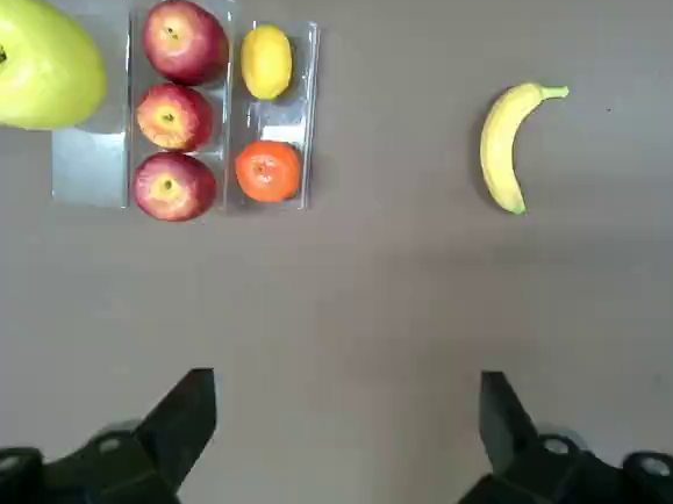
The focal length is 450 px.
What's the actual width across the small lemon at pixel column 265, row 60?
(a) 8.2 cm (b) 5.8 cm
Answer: (b)
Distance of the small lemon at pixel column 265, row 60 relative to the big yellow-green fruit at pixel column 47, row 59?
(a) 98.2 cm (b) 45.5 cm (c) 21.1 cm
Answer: (c)
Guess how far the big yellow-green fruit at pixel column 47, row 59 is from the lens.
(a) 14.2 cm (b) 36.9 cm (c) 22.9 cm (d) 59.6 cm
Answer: (b)
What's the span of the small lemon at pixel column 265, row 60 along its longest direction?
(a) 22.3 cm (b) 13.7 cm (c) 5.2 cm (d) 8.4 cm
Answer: (d)
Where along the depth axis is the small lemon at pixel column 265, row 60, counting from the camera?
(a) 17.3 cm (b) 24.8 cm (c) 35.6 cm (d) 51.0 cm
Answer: (d)
